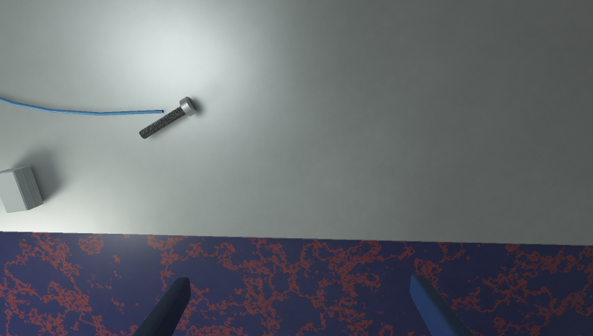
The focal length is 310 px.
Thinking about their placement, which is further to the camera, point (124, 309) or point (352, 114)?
point (124, 309)

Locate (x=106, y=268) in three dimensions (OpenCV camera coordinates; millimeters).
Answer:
(-767, 405, 1247)

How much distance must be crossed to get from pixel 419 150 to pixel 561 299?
1.36 meters

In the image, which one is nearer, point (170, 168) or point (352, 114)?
point (352, 114)

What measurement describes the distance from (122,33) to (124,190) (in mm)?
171

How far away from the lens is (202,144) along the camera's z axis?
344 mm

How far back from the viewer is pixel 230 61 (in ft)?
1.05

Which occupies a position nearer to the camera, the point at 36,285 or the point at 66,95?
the point at 66,95

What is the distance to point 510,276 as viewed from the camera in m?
1.19

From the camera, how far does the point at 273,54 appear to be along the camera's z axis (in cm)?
31.8

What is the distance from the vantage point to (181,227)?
0.37 m

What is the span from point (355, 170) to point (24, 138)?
1.232ft

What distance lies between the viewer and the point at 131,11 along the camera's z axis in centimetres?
31.3

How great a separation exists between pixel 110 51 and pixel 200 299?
1.17 metres

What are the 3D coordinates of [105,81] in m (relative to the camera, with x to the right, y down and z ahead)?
(-0.205, -0.093, 0.331)

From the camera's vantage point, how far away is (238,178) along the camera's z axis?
353mm

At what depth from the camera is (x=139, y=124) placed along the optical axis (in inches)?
13.44
